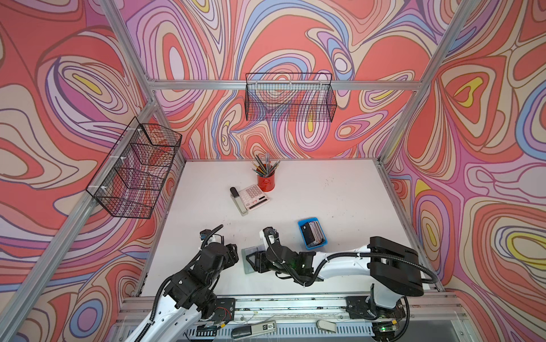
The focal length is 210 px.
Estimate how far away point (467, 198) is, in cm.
71.9
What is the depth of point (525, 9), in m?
0.56
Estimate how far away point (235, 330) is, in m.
0.66
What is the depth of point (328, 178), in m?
1.15
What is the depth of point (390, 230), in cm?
96.0
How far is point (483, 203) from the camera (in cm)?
66.0
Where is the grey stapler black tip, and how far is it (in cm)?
(234, 194), 102.2 cm
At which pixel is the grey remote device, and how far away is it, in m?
(252, 330), 0.667 m
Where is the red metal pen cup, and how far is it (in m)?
(267, 184), 1.046 m
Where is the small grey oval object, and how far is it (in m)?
(323, 324), 0.691 m
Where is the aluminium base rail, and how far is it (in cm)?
(238, 308), 75.9 cm
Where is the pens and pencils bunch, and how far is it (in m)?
(267, 171), 1.063 m
